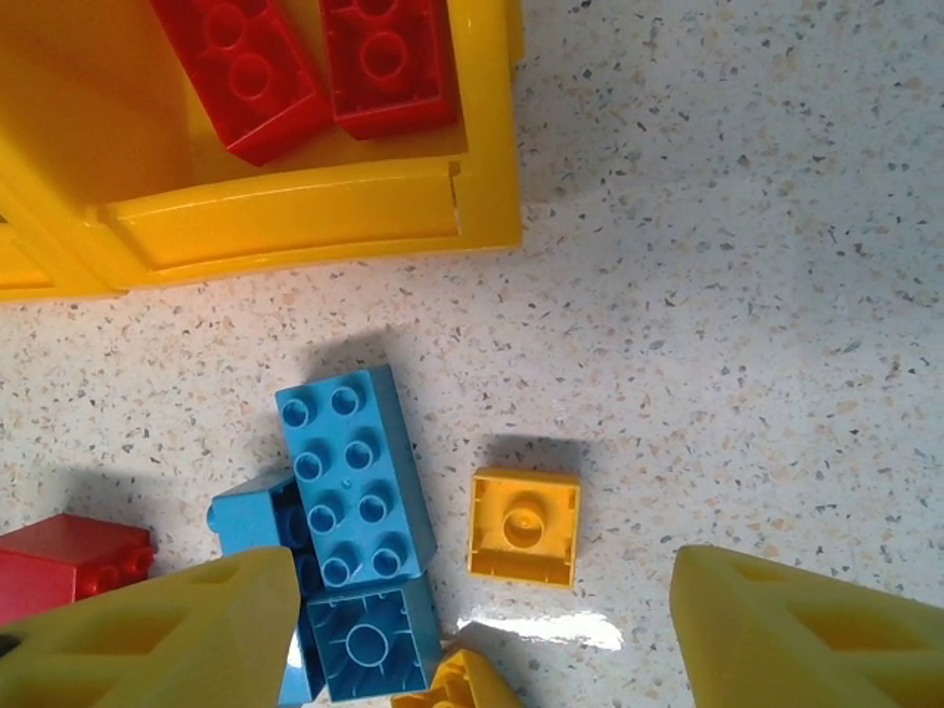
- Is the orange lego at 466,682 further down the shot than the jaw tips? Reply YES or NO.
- YES.
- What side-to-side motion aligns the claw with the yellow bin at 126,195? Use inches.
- I'd say 3.8 inches left.
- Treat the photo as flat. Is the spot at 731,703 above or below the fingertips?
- In the photo, the spot at 731,703 is below the fingertips.
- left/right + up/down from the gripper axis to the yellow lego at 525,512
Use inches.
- Move 0.5 inches right and 1.7 inches down.
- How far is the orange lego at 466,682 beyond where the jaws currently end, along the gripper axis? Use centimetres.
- Estimated 4.9 centimetres.
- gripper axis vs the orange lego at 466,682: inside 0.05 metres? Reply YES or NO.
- NO
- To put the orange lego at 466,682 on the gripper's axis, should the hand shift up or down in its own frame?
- Shift down.
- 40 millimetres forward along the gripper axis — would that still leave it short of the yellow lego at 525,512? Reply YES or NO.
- YES
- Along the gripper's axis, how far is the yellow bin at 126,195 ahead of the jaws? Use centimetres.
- Something like 9.3 centimetres.
